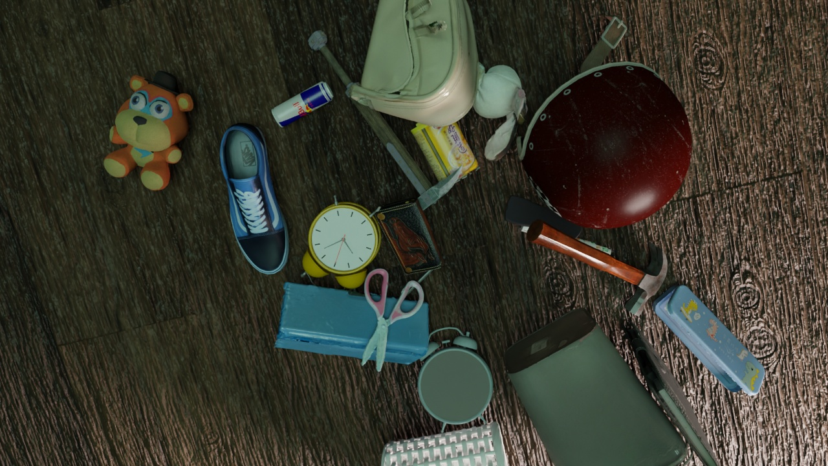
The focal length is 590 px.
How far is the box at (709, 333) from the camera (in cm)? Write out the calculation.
Opposite edges: (664, 293), (758, 391)
Actual span parallel to the image plane ≈ 21.6 cm
Span in the image = √((758 - 664)² + (391 - 293)²) = 136 px
Distance = focal length · actual span / span in the image = 590 · 21.6 / 136 = 93.7 cm
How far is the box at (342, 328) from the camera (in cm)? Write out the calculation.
Opposite edges: (280, 314), (429, 334)
Actual span parallel to the image plane ≈ 23.8 cm
Span in the image = √((429 - 280)² + (334 - 314)²) = 150 px
Distance = focal length · actual span / span in the image = 590 · 23.8 / 150 = 93.6 cm
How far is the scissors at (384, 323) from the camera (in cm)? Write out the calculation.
Opposite edges: (411, 280), (378, 372)
Actual span parallel to the image plane ≈ 14.8 cm
Span in the image = √((411 - 378)² + (372 - 280)²) = 98 px
Distance = focal length · actual span / span in the image = 590 · 14.8 / 98 = 89.1 cm
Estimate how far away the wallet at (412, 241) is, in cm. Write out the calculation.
Opposite edges: (394, 204), (424, 271)
Actual span parallel to the image plane ≈ 11.5 cm
Span in the image = √((424 - 394)² + (271 - 204)²) = 73 px
Distance = focal length · actual span / span in the image = 590 · 11.5 / 73 = 92.9 cm
